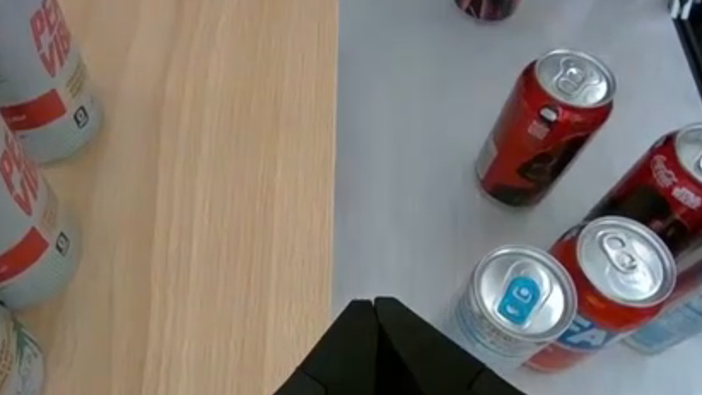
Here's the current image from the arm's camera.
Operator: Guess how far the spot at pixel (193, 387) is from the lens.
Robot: 22.0 cm
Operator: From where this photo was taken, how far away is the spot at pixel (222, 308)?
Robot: 23.9 cm
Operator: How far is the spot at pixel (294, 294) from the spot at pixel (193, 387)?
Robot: 5.8 cm
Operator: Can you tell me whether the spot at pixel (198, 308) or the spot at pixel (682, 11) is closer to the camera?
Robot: the spot at pixel (198, 308)
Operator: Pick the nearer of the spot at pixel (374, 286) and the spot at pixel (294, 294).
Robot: the spot at pixel (294, 294)
